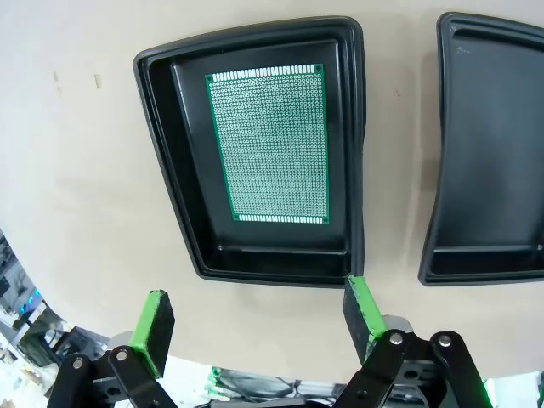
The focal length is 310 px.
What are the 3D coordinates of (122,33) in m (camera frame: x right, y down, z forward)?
(-0.113, -0.133, 0.185)

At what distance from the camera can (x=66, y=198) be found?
0.294 m

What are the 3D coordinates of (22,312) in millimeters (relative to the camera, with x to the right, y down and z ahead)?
(-2122, 867, 1876)

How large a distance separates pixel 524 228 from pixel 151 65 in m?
0.305

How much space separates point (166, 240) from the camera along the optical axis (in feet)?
0.948

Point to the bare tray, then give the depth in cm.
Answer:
(493, 144), 17.0 cm

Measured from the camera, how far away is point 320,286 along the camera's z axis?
0.772 ft

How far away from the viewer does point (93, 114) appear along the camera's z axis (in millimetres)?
228

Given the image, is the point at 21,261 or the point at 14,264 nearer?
the point at 21,261

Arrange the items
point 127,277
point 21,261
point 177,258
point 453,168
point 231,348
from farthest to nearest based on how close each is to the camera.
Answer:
1. point 21,261
2. point 231,348
3. point 127,277
4. point 177,258
5. point 453,168

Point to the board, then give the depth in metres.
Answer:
(272, 144), 0.212 metres

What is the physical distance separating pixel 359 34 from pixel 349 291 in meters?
0.126

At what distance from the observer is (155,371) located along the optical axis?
0.321ft

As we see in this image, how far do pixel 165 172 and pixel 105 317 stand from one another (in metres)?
0.352

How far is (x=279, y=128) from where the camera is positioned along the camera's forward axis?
0.670 feet

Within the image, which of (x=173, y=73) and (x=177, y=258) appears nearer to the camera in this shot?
(x=173, y=73)

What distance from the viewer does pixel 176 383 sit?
0.605m

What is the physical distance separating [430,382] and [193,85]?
215 millimetres

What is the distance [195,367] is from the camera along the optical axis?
0.656 metres
